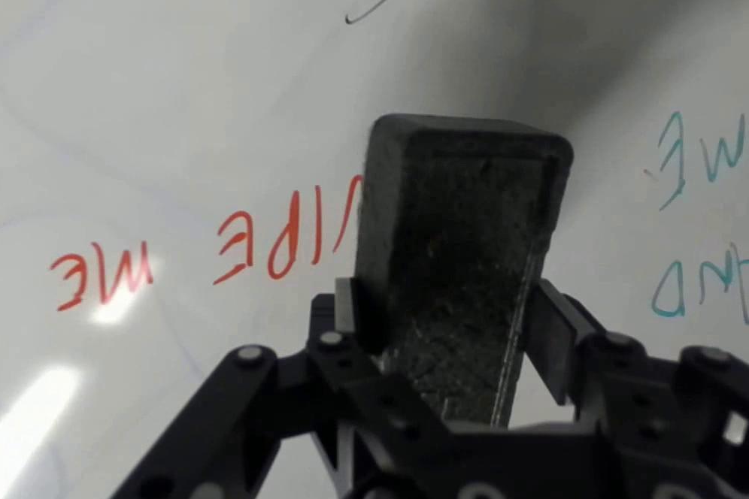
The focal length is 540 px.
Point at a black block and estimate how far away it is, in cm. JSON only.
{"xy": [459, 248], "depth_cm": 14.8}
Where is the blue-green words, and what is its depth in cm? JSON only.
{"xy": [715, 283], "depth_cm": 29.9}
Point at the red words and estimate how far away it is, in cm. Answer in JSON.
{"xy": [294, 238], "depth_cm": 24.7}
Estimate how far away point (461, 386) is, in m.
0.160
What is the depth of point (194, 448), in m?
0.089
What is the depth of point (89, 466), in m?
0.243
